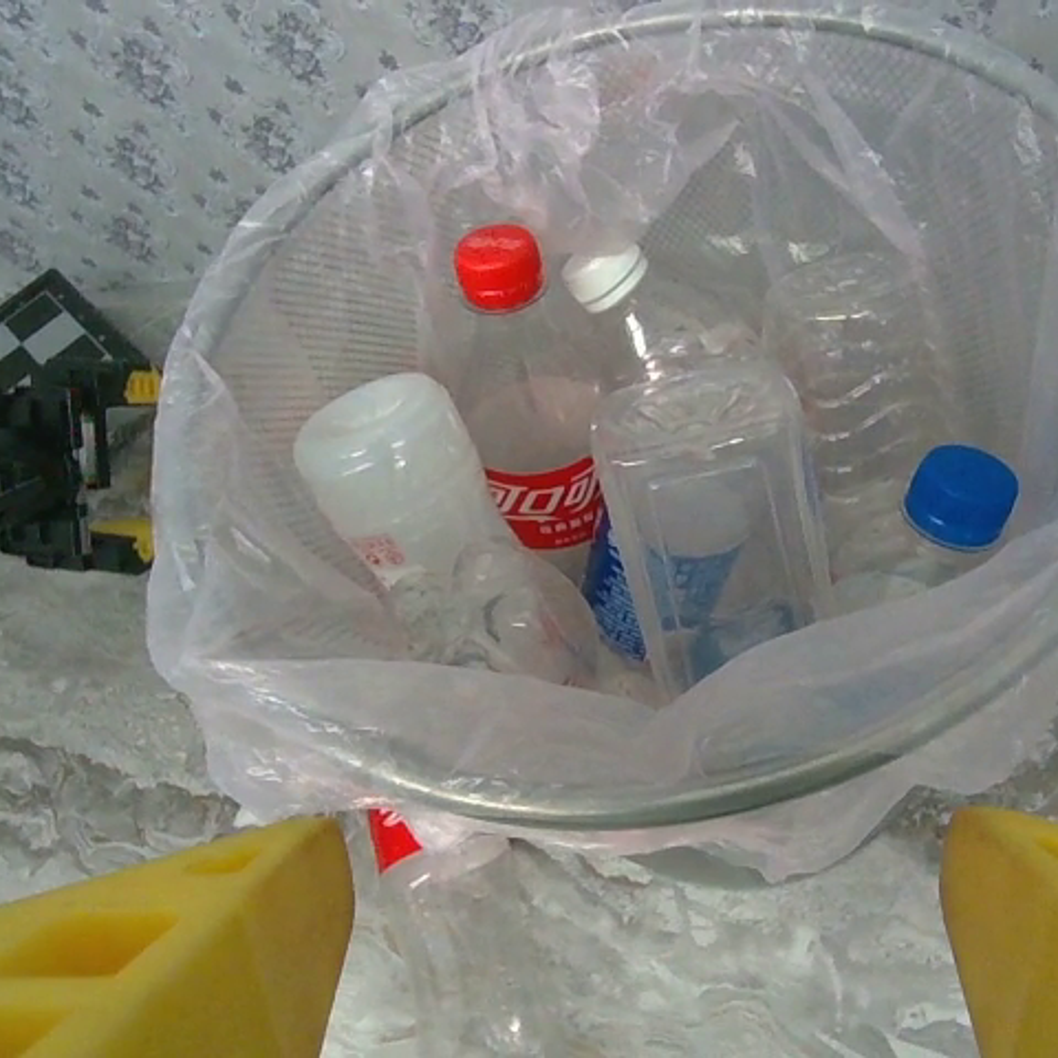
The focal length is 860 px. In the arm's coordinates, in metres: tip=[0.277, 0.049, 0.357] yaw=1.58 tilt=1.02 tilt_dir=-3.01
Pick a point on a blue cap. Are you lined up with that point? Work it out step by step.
Blue cap: at (959, 497)
Going straight down, the gripper lands at: (800, 1018)
Error right in the picture ≈ 0.071 m
Error up in the picture ≈ 0.123 m
Picture right, in the arm's axes = (cos(yaw), sin(yaw)) = (cos(1.58), sin(1.58)) = (-0.009, 1.000)
Picture up, in the arm's axes = (-sin(yaw), cos(yaw)) = (-1.000, -0.009)
Move = error right × picture right + error up × picture up = 0.071 × (-0.009, 1.000) + 0.123 × (-1.000, -0.009) = (-0.124, 0.070) m
Target = tip + move = (0.277, 0.049) + (-0.124, 0.070) = (0.153, 0.119) m
Distance to move = √((-0.124)² + 0.070²) = 0.142 m
Lined up (within 0.02 m)? 0.142 ≥ 0.02, so no
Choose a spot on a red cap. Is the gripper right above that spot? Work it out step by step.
Red cap: at (494, 258)
Going straight down, the gripper lands at: (800, 1018)
Error right in the picture ≈ -0.066 m
Error up in the picture ≈ 0.218 m
Picture right, in the arm's axes = (cos(yaw), sin(yaw)) = (cos(1.58), sin(1.58)) = (-0.009, 1.000)
Picture up, in the arm's axes = (-sin(yaw), cos(yaw)) = (-1.000, -0.009)
Move = error right × picture right + error up × picture up = -0.066 × (-0.009, 1.000) + 0.218 × (-1.000, -0.009) = (-0.217, -0.068) m
Target = tip + move = (0.277, 0.049) + (-0.217, -0.068) = (0.060, -0.019) m
Distance to move = √((-0.217)² + (-0.068)²) = 0.227 m
Lined up (within 0.02 m)? 0.227 ≥ 0.02, so no
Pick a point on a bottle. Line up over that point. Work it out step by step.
Bottle: at (530, 391)
Going straight down, the gripper lands at: (800, 1018)
Error right in the picture ≈ -0.070 m
Error up in the picture ≈ 0.205 m
Picture right, in the arm's axes = (cos(yaw), sin(yaw)) = (cos(1.58), sin(1.58)) = (-0.009, 1.000)
Picture up, in the arm's axes = (-sin(yaw), cos(yaw)) = (-1.000, -0.009)
Move = error right × picture right + error up × picture up = -0.070 × (-0.009, 1.000) + 0.205 × (-1.000, -0.009) = (-0.204, -0.072) m
Target = tip + move = (0.277, 0.049) + (-0.204, -0.072) = (0.073, -0.023) m
Distance to move = √((-0.204)² + (-0.072)²) = 0.216 m
Lined up before moving (within 0.02 m)? 0.216 ≥ 0.02, so no
